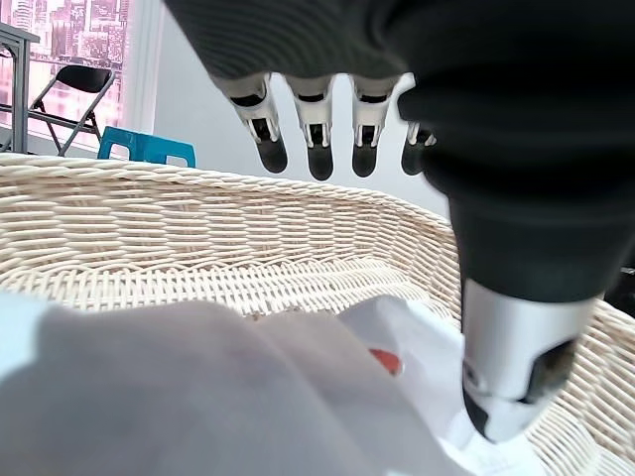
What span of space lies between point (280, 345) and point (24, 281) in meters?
0.144

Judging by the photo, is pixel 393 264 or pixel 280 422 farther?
pixel 393 264

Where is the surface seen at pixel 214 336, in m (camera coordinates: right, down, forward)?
(-0.046, 0.034, 0.132)

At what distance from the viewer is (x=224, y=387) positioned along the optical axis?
11.4cm

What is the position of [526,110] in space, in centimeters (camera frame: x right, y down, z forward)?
(3.0, -2.2, 4.6)

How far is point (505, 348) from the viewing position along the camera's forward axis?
0.071 metres

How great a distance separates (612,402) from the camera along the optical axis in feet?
0.656

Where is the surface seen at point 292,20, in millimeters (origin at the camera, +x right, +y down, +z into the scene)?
(-6, -46, 61)

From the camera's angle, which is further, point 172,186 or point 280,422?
point 172,186

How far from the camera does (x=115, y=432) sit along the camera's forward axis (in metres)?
0.098

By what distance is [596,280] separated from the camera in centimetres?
5.8

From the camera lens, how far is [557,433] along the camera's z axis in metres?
0.197

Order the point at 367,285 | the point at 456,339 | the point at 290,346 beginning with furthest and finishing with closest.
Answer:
the point at 367,285 > the point at 456,339 > the point at 290,346

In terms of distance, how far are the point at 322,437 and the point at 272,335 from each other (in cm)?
4.8

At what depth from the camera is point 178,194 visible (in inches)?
7.83

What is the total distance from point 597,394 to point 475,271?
22.2cm

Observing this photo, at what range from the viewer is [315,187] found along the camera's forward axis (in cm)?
25.5

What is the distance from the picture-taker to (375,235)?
30.1 cm

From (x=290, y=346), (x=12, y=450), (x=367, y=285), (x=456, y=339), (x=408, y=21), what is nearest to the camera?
(x=408, y=21)

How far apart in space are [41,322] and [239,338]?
0.079 m

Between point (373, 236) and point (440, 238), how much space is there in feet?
0.230

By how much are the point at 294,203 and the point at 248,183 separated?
0.132 ft

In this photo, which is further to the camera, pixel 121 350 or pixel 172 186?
pixel 172 186
